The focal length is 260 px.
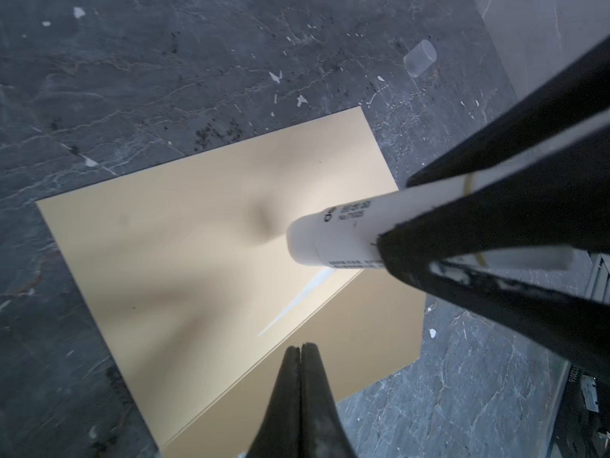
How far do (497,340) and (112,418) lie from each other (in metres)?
0.310

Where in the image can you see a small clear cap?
[419, 57]

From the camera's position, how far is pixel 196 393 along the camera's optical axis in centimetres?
12.2

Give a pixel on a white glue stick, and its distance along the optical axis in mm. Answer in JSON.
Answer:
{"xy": [336, 233], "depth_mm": 98}

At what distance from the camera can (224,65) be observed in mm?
164

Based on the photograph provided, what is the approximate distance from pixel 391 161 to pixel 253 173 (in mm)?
137

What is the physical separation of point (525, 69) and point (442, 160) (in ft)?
2.033

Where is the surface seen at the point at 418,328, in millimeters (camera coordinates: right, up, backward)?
(89, -72, -205)

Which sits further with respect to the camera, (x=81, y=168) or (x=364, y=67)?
(x=364, y=67)

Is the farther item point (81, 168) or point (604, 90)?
point (81, 168)

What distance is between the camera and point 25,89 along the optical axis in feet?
0.362

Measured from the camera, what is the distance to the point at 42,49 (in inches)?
4.56

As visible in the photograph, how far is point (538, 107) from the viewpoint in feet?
0.210

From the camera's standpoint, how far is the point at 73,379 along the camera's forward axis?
0.102m

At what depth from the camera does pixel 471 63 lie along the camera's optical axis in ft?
1.269

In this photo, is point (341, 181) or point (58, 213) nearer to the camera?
point (58, 213)

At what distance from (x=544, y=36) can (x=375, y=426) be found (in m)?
0.660

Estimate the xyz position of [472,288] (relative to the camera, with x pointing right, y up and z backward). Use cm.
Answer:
(4.4, -1.4, -6.8)

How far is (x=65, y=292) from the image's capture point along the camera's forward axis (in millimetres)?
106
